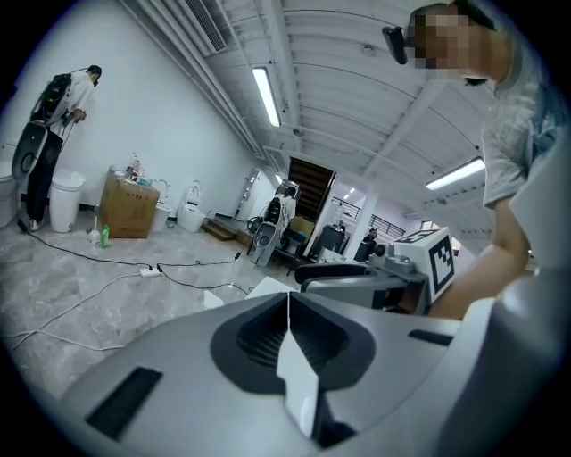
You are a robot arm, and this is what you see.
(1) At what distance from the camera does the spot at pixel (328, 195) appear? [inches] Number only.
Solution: 134
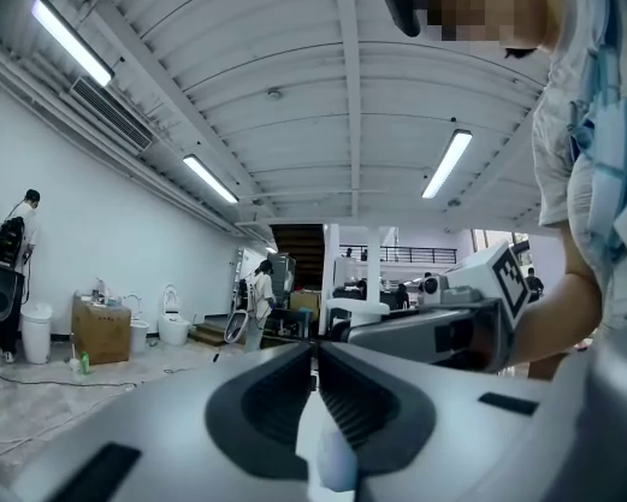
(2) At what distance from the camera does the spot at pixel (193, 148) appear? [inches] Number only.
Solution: 82
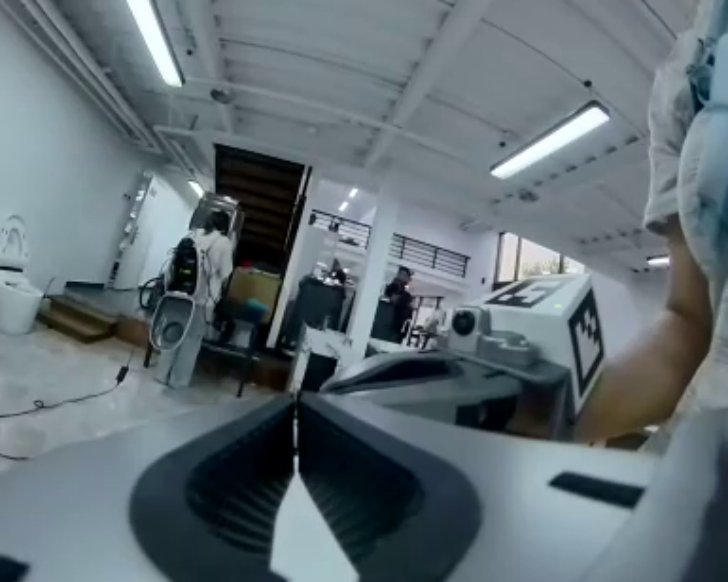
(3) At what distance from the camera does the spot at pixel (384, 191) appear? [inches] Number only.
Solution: 128
